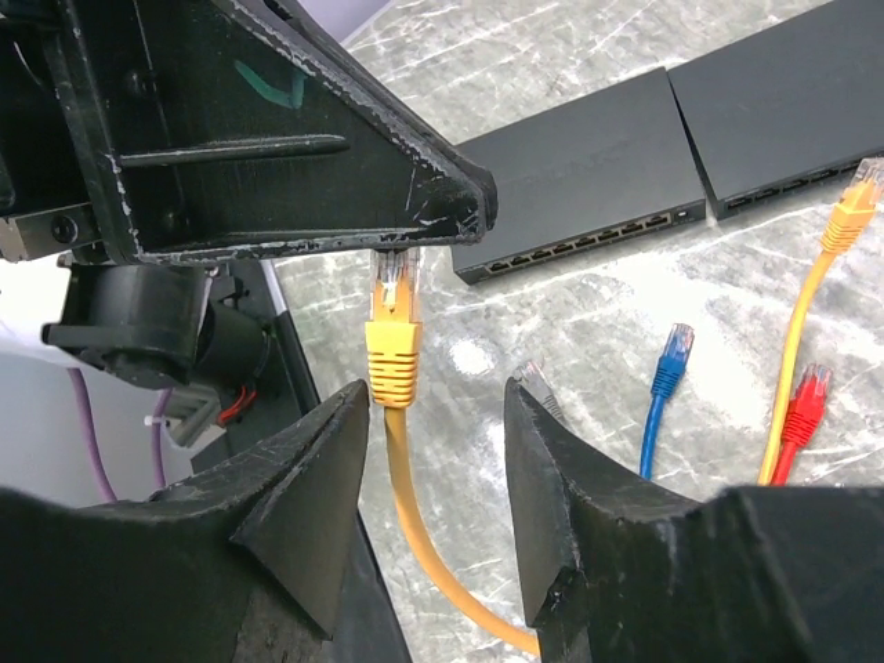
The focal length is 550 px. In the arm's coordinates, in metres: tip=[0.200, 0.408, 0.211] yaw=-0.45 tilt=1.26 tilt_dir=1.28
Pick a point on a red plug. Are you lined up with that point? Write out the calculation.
Red plug: at (805, 410)
Where the gripper would land if lowered straight down: (432, 395)
Error right in the picture ≈ 0.112 m
Error up in the picture ≈ 0.021 m, ignoring height (the point only appears below the landing spot because of the viewpoint)
Picture right, in the arm's axes = (cos(yaw), sin(yaw)) = (cos(-0.45), sin(-0.45)) = (0.900, -0.435)
Picture up, in the arm's axes = (-sin(yaw), cos(yaw)) = (0.435, 0.900)
Move = error right × picture right + error up × picture up = 0.112 × (0.900, -0.435) + 0.021 × (0.435, 0.900) = (0.110, -0.030) m
Target = tip + move = (0.200, 0.408) + (0.110, -0.030) = (0.310, 0.378) m
Length of the move = √(0.110² + (-0.030)²) = 0.114 m
Lined up (within 0.02 m)? 0.114 ≥ 0.02, so no
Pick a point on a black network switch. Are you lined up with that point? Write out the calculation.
Black network switch: at (597, 171)
Where the gripper would land if lowered straight down: (432, 395)
Error right in the picture ≈ 0.025 m
Error up in the picture ≈ 0.174 m
Picture right, in the arm's axes = (cos(yaw), sin(yaw)) = (cos(-0.45), sin(-0.45)) = (0.900, -0.435)
Picture up, in the arm's axes = (-sin(yaw), cos(yaw)) = (0.435, 0.900)
Move = error right × picture right + error up × picture up = 0.025 × (0.900, -0.435) + 0.174 × (0.435, 0.900) = (0.098, 0.146) m
Target = tip + move = (0.200, 0.408) + (0.098, 0.146) = (0.298, 0.554) m
Length of the move = √(0.098² + 0.146²) = 0.176 m
Lined up (within 0.02 m)? 0.176 ≥ 0.02, so no
